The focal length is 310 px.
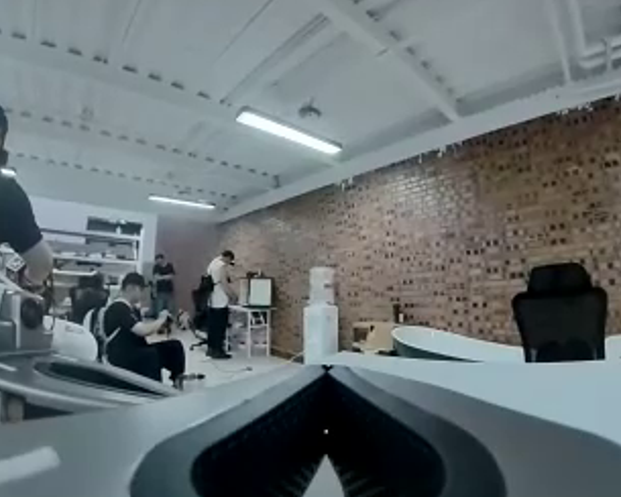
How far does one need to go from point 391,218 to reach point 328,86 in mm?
1578

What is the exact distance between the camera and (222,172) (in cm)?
468.0

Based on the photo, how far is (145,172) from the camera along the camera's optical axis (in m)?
4.713

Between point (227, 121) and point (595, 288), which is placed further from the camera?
point (227, 121)

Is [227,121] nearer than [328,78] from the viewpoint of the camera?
No

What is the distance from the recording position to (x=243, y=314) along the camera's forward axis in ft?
16.009

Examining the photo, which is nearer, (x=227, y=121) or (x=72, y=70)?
(x=72, y=70)

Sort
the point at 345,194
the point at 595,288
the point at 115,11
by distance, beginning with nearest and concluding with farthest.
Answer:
the point at 595,288 → the point at 115,11 → the point at 345,194

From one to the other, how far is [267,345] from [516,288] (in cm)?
363.6

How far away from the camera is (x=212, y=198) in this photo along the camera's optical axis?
5.789 m

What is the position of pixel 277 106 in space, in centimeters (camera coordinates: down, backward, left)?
(-148.7, -303.1, 35.8)

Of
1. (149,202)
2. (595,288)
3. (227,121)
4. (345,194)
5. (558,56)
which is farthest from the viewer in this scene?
(149,202)

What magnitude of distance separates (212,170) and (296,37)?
2.940 m

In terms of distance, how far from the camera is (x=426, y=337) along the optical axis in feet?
8.163

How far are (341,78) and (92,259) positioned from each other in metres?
4.890

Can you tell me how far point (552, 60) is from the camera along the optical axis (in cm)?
192.7

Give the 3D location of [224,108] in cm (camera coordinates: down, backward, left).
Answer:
(-145.3, -299.0, 91.5)

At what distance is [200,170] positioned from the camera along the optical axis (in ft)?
15.097

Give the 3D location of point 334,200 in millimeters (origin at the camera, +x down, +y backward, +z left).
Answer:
(-647, -4081, -327)

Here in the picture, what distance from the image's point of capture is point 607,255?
1.733m

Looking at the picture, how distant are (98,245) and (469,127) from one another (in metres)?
5.781

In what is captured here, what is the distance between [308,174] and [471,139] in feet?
8.266

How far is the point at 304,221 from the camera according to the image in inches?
177.99
